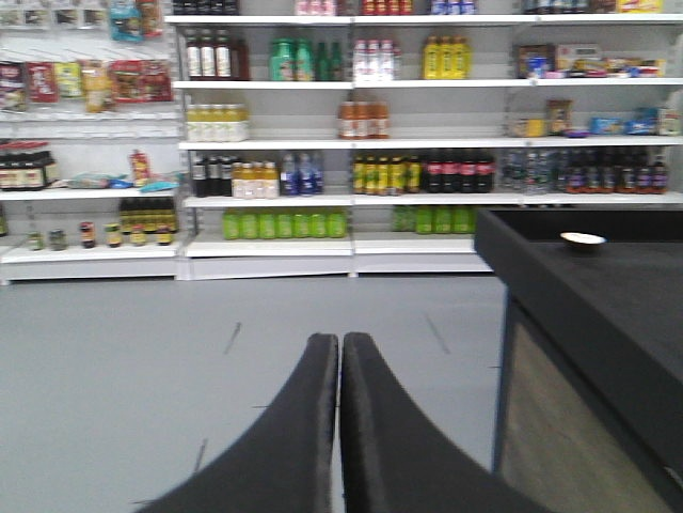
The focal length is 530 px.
lens-to-surface at [145, 216] distance: 3.03 m
the surface at [311, 207] observed depth: 3.02 m
measured distance the surface at [79, 57] to the surface at [186, 159]: 0.77 m
the surface at [79, 57] camera depth: 2.90 m
the surface at [596, 106] depth from viewpoint: 3.07 m
farther from camera (the surface at [186, 159] vs the surface at [548, 230]): The surface at [186, 159]
